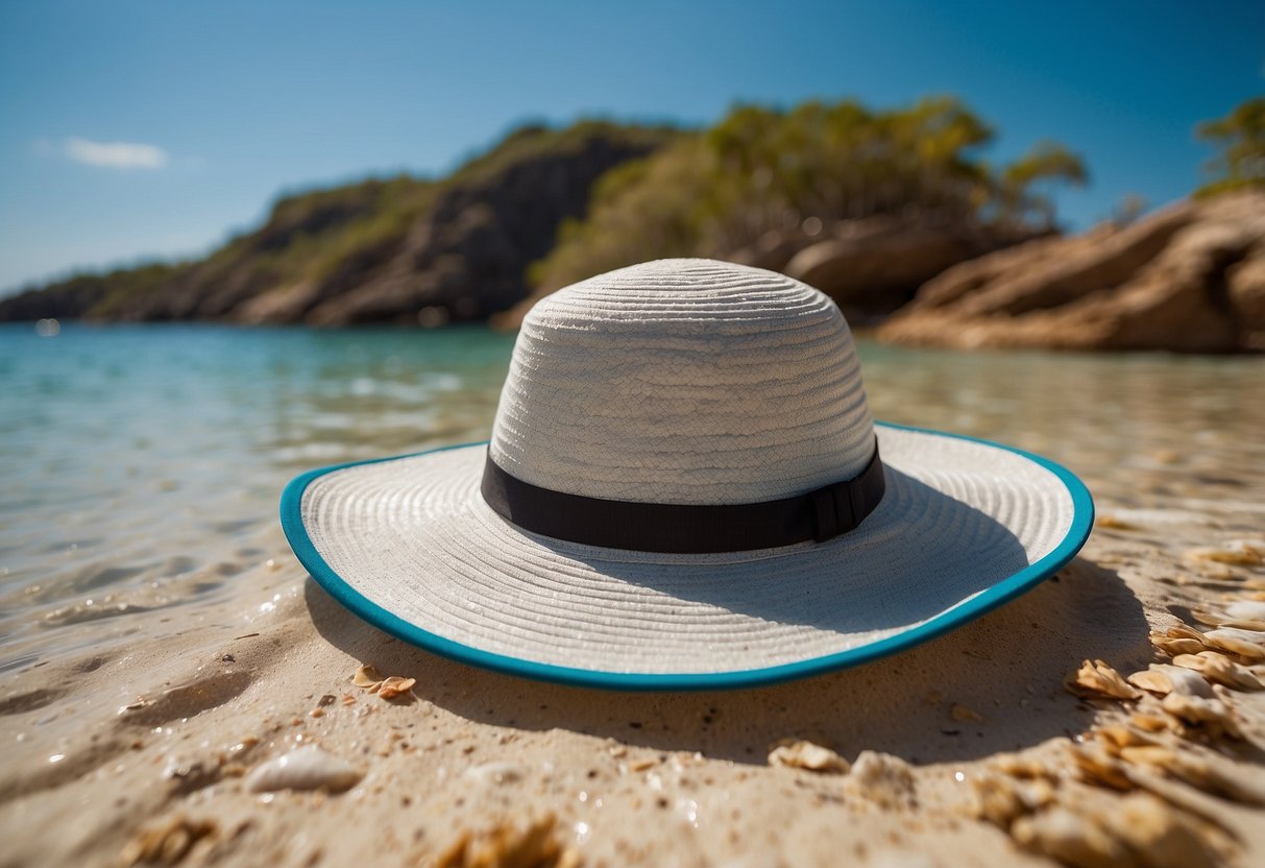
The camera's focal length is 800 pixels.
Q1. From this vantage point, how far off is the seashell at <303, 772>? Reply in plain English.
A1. Looking through the camera, the seashell at <303, 772> is about 31.7 centimeters away.

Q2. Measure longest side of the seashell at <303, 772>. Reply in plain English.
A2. Physically, the seashell at <303, 772> is about 4.7 centimeters in length.

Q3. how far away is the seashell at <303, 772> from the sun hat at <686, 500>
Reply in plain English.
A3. Between the sun hat at <686, 500> and the seashell at <303, 772>, the distance is 20.1 centimeters.

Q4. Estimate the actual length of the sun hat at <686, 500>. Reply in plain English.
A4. Measured along its longest side, the sun hat at <686, 500> is about 39.7 centimeters.

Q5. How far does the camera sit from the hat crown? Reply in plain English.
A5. From the lens, the hat crown is about 38.8 centimeters away.

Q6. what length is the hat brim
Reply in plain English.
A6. The actual length of the hat brim is close to 37.2 centimeters.

